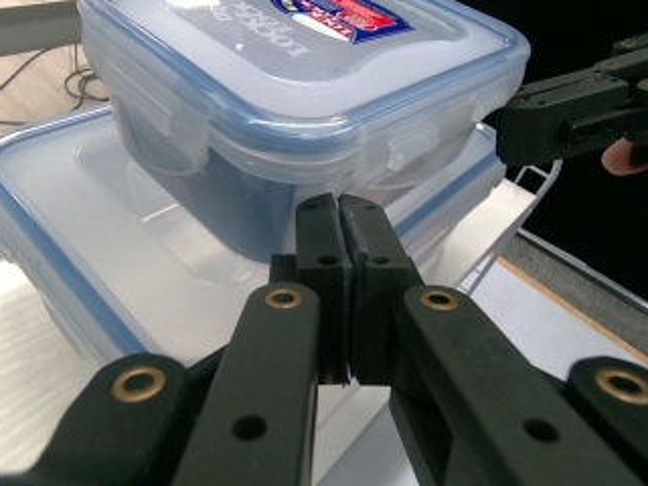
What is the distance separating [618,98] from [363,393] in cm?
29.6

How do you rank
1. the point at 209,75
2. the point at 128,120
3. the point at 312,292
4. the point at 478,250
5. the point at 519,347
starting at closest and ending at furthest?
the point at 312,292
the point at 209,75
the point at 128,120
the point at 478,250
the point at 519,347

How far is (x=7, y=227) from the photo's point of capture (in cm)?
12.4

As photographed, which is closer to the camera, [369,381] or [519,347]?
[369,381]

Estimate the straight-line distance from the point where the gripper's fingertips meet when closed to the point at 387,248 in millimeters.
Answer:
25

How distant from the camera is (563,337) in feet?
1.637

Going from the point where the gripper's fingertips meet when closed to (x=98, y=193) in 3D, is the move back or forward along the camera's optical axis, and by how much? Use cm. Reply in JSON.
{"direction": "forward", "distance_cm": 2.5}

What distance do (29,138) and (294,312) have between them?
13.3 cm

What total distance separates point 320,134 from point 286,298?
0.047 metres

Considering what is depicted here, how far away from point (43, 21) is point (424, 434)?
68.78 inches

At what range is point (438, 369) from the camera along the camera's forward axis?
0.062 meters

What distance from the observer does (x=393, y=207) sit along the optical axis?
0.547ft

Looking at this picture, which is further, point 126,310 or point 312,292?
point 126,310

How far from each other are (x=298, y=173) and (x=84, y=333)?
0.232 ft

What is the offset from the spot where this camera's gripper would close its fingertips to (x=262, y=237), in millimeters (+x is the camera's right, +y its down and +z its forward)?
(-23, -3, 12)

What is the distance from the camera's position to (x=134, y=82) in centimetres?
12.0

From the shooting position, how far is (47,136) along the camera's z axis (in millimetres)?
151

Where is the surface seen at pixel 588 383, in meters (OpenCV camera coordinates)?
(0.036, 0.019, 0.060)

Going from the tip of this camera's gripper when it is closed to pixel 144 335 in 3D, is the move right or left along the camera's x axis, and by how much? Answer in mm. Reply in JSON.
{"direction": "left", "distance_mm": 50}

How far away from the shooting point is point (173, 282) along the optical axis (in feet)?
0.397

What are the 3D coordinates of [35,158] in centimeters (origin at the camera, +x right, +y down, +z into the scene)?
(-9.6, -2.8, 14.2)

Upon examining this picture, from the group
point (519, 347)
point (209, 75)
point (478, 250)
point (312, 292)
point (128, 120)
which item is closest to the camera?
point (312, 292)

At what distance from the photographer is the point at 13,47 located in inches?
52.97

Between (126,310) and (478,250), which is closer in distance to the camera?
(126,310)

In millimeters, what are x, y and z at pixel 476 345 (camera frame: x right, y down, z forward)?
(22, 15, 65)

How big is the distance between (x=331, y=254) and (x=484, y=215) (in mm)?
225

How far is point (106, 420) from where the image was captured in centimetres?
5.4
